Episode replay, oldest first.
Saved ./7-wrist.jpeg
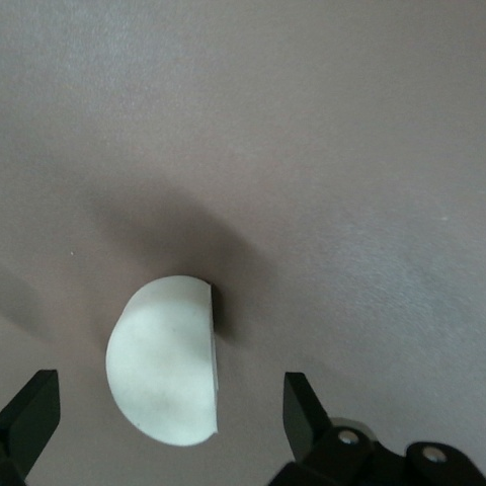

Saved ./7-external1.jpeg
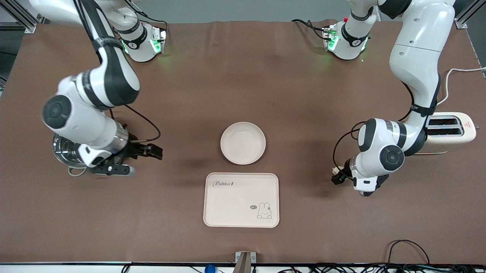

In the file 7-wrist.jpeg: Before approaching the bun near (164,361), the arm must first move 1 millimeter to the left and 21 millimeters up.
